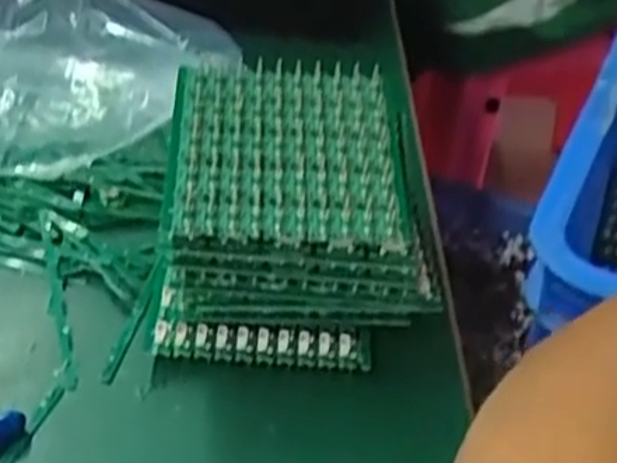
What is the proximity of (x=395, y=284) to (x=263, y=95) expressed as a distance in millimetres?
89

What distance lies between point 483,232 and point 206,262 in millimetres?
754

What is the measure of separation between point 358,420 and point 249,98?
0.127 m

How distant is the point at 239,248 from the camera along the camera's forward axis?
32.5cm

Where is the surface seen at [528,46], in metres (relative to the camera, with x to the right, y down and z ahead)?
(0.287, -0.241, 1.265)

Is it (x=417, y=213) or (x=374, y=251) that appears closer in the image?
(x=374, y=251)

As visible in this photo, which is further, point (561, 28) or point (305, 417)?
point (561, 28)

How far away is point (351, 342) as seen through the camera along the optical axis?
0.355 metres

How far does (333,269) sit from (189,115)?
3.17 inches

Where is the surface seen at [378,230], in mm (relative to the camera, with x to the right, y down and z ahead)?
(23, 0, 324)

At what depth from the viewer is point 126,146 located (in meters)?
0.429

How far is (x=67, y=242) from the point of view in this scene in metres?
0.396

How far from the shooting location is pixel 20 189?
411mm

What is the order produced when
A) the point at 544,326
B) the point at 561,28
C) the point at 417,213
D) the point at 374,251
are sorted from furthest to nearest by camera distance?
the point at 561,28 > the point at 544,326 > the point at 417,213 > the point at 374,251

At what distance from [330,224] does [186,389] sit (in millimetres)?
83

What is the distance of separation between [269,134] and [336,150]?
25mm

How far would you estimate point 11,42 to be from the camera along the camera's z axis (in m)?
0.440

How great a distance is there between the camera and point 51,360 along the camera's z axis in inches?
14.11

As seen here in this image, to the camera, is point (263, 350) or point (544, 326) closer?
point (263, 350)

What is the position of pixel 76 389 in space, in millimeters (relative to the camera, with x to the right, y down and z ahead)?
(-85, 58, 351)

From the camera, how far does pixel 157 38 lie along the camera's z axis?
43.6 cm

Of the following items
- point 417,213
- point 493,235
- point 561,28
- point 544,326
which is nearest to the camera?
point 417,213

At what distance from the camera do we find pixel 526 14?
47.48 inches
